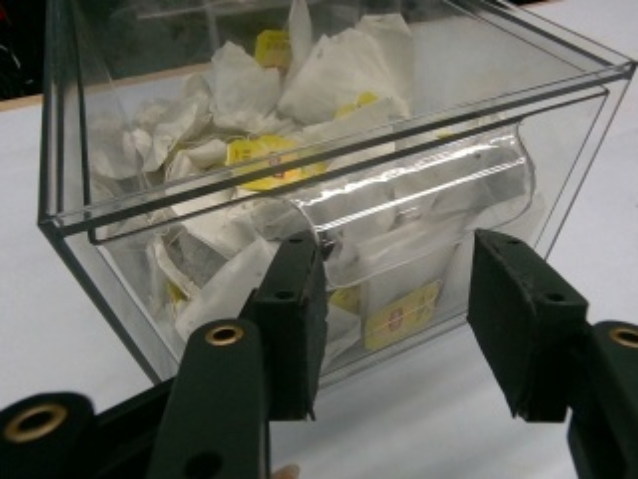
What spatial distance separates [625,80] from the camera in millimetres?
119

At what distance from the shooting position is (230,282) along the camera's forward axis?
0.11 meters

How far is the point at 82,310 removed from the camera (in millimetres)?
212

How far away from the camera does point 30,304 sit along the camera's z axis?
0.22 meters

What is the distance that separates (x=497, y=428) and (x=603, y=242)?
12.4cm

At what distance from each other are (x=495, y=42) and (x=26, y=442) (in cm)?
17.9

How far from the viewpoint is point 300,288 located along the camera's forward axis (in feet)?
0.25

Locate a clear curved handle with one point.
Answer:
[413,196]

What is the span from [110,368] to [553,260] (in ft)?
0.70

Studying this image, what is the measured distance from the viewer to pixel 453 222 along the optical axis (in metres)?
0.12

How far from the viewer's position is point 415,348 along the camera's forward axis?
0.605 ft

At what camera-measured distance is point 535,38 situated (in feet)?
0.47

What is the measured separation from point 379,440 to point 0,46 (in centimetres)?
174.2

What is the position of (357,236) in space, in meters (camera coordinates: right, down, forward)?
(0.010, -0.001, 0.104)

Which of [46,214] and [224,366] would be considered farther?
[46,214]

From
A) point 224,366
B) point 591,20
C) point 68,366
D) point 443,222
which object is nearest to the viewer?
point 224,366

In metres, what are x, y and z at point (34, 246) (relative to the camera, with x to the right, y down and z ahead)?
(-0.150, 0.004, 0.243)

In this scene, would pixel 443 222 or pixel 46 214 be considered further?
pixel 443 222
